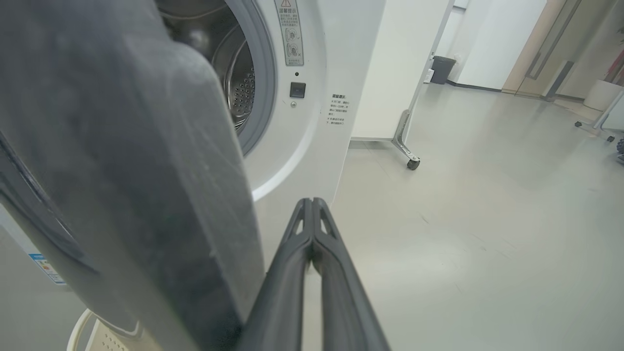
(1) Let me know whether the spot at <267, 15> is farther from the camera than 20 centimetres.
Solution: Yes
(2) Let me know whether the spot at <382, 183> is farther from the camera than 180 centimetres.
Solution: No
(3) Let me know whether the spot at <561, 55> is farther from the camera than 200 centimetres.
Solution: Yes
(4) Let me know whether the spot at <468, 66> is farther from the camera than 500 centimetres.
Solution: No
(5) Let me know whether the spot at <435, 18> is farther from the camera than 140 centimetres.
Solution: No
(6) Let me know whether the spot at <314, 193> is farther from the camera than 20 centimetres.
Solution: Yes
